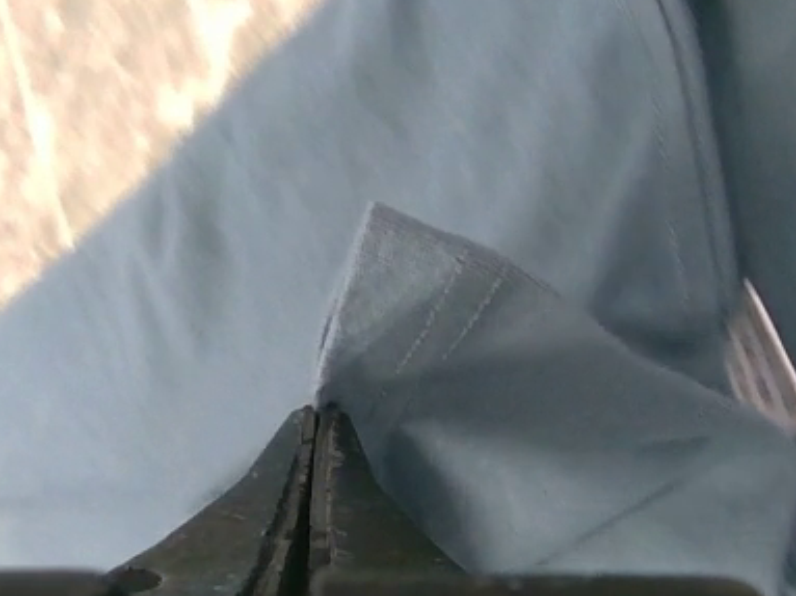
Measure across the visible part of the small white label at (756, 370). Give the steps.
Actual span ≈ 1.1 cm
Edge pixels: (731, 383), (787, 356)
Span in the image = √((787 − 731)² + (383 − 356)²) = 62 px
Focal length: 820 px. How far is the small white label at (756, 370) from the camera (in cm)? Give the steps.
Depth = focal length × actual span / span in the image = 820 × 1.1 / 62 = 14.5 cm
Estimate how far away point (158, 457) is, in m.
0.30
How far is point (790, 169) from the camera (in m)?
0.14
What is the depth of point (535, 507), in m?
0.17
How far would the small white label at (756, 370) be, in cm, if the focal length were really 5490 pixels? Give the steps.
Depth = focal length × actual span / span in the image = 5490 × 1.1 / 62 = 97.4 cm
